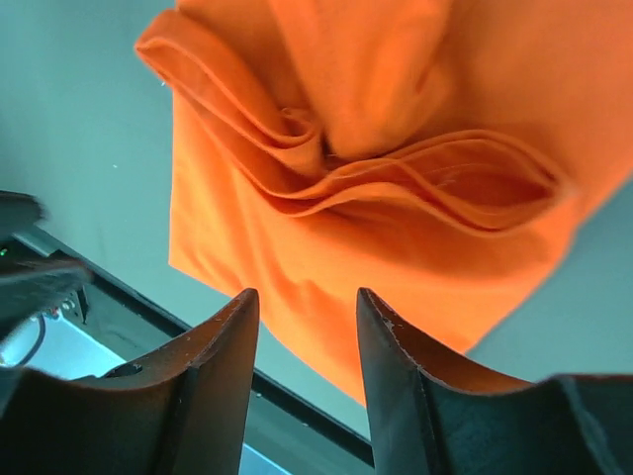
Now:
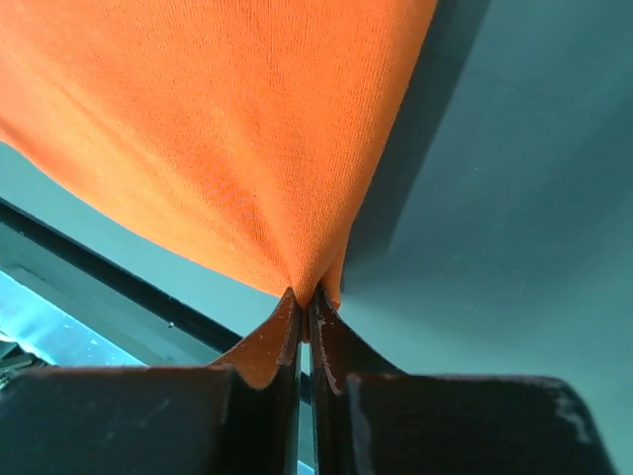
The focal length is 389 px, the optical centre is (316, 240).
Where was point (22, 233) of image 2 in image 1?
[139, 315]
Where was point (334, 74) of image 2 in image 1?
[456, 335]
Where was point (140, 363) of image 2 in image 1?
hidden
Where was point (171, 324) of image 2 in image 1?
[259, 394]
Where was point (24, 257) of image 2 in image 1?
[126, 329]
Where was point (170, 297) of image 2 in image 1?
[267, 377]
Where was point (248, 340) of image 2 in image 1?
on the gripper
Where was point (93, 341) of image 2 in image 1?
hidden
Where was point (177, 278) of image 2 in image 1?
[287, 370]
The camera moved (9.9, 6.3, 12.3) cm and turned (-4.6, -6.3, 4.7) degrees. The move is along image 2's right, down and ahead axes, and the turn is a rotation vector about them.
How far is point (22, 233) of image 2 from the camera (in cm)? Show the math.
Match in image 1: (139, 315)
Lens distortion: small
Without the rotation = (139, 315) rotated by (4.6, 6.3, -4.7) degrees = (195, 292)
Parallax in x = 195 - 22 = 173 px
Pixels from centre = 195 - 316 = -121 px
Depth = (focal length × move right - pixels from centre × move ahead) / parallax = (389 × 9.9 - (-121) × 12.3) / 173 = (3851.1 - (-1488.3)) / 173 = 5339.4 / 173 = 30.9 cm
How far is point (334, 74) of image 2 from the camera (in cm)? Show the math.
Match in image 1: (456, 335)
Lens distortion: small
Without the rotation = (456, 335) rotated by (4.6, 6.3, -4.7) degrees = (510, 292)
Parallax in y = 292 - 74 = 218 px
Pixels from centre = 292 - 240 = 52 px
Depth = (focal length × move down - pixels from centre × move ahead) / parallax = (389 × 6.3 - 52 × 12.3) / 218 = (2450.7 - 639.6) / 218 = 1811.1 / 218 = 8.3 cm
